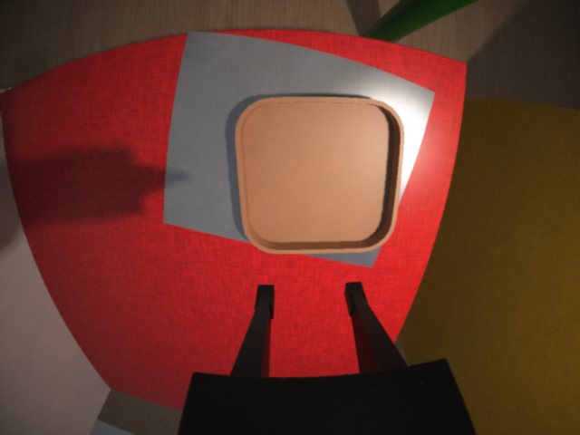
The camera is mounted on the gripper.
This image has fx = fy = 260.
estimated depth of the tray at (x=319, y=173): 351 millimetres
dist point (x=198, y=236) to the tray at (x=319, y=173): 213 millimetres
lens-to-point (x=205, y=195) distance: 369 millimetres
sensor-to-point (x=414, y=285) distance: 436 millimetres
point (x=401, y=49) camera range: 279 millimetres
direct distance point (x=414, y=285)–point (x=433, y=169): 217 millimetres
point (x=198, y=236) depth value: 399 millimetres
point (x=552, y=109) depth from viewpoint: 322 millimetres
